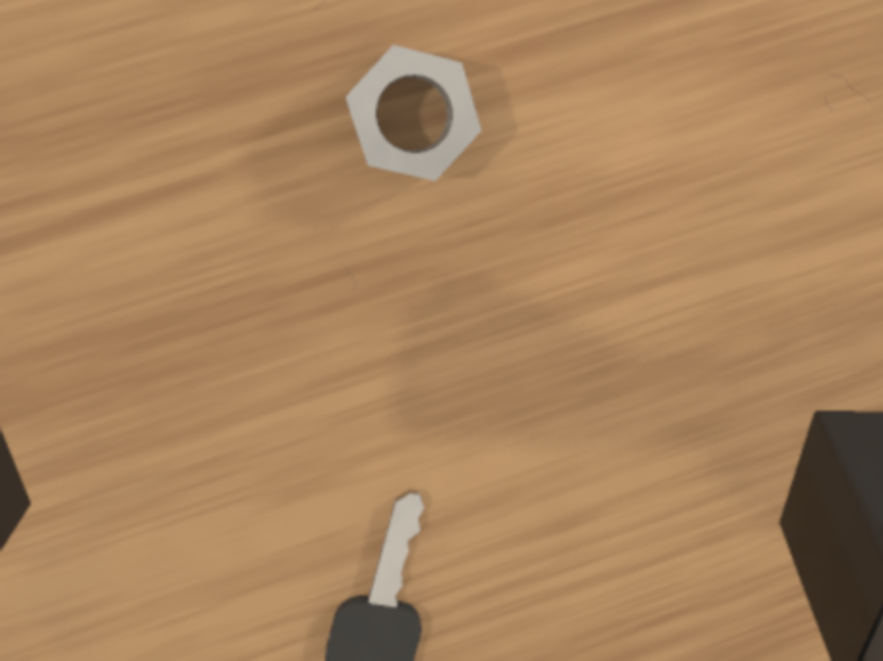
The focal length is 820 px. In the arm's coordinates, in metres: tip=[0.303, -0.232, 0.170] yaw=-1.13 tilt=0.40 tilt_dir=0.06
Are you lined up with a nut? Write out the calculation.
Nut: at (458, 113)
Spot straight below the gripper: (384, 295)
Error right in the image ≈ 0.015 m
Error up in the image ≈ 0.044 m
Image right, in the arm's axes = (cos(yaw), sin(yaw)) = (cos(-1.13), sin(-1.13)) = (0.427, -0.904)
Image up, in the arm's axes = (-sin(yaw), cos(yaw)) = (0.904, 0.427)
Move = error right × image right + error up × image up = 0.015 × (0.427, -0.904) + 0.044 × (0.904, 0.427) = (0.046, 0.005) m
Target = tip + move = (0.303, -0.232) + (0.046, 0.005) = (0.349, -0.227) m
Length of the move = √(0.046² + 0.005²) = 0.046 m
Lined up (within 0.02 m)? 0.046 ≥ 0.02, so no
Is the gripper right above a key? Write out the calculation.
Key: at (380, 611)
Spot straight below the gripper: (384, 295)
Error right in the image ≈ -0.001 m
Error up in the image ≈ -0.081 m
Image right, in the arm's axes = (cos(yaw), sin(yaw)) = (cos(-1.13), sin(-1.13)) = (0.427, -0.904)
Image up, in the arm's axes = (-sin(yaw), cos(yaw)) = (0.904, 0.427)
Move = error right × image right + error up × image up = -0.001 × (0.427, -0.904) + (-0.081) × (0.904, 0.427) = (-0.074, -0.034) m
Target = tip + move = (0.303, -0.232) + (-0.074, -0.034) = (0.229, -0.266) m
Length of the move = √((-0.074)² + (-0.034)²) = 0.081 m
Lined up (within 0.02 m)? 0.081 ≥ 0.02, so no
